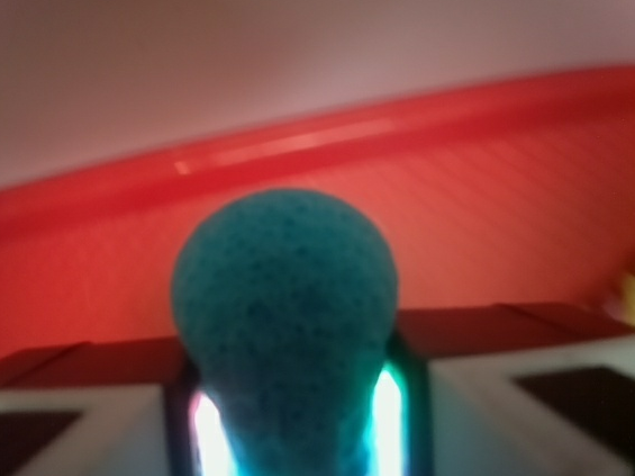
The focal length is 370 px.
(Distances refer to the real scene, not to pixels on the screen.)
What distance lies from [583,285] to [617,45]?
0.098 metres

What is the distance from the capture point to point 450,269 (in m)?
0.147

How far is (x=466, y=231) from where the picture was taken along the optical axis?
0.485ft

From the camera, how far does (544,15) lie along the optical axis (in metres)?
0.138

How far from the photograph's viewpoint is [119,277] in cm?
14.1

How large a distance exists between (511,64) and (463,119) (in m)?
0.029

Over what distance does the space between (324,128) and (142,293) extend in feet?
0.314

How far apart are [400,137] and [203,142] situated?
76 millimetres

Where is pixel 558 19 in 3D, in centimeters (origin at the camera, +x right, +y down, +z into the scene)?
(9.5, -8.5, 13.8)

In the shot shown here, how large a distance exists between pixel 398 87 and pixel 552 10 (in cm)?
6.8

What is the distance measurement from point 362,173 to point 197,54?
81 millimetres

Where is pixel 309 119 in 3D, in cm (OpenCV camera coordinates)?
(-0.3, -4.5, 14.2)

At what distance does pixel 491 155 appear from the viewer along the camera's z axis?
0.150 m

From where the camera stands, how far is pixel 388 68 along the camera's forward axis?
14.1cm

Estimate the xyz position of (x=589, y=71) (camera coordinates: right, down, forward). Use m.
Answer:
(0.110, -0.067, 0.144)

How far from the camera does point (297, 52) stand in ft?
0.466

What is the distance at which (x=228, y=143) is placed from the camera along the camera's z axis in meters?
0.141

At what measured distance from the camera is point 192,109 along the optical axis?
5.54 inches
